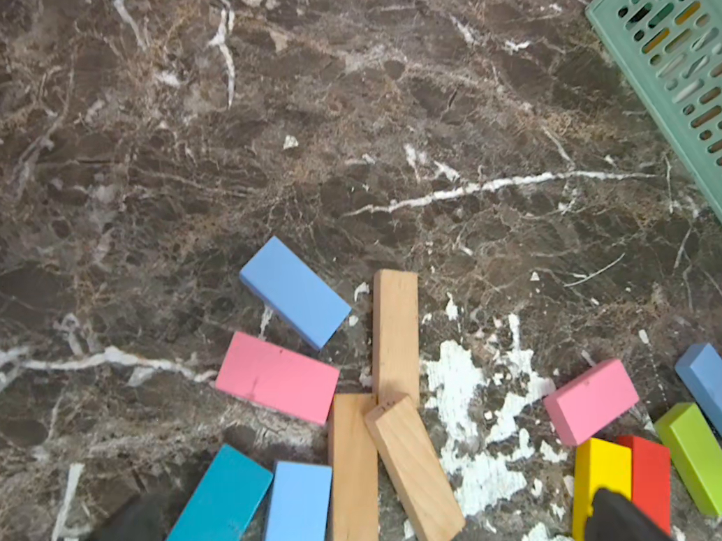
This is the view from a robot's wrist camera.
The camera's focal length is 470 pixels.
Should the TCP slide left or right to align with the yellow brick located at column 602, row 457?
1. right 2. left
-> 1
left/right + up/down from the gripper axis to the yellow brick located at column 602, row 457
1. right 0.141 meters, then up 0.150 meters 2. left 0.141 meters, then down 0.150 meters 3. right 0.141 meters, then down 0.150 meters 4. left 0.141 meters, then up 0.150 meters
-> 3
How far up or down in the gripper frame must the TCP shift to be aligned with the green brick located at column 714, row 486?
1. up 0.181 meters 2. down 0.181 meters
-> 2
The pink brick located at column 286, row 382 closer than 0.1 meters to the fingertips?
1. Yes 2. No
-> 2
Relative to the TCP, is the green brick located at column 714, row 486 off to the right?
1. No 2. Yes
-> 2
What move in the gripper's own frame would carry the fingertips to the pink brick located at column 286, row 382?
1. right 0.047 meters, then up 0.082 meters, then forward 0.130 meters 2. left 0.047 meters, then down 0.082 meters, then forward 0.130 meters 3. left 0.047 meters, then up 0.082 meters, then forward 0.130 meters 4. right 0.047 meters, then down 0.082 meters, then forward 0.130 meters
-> 2
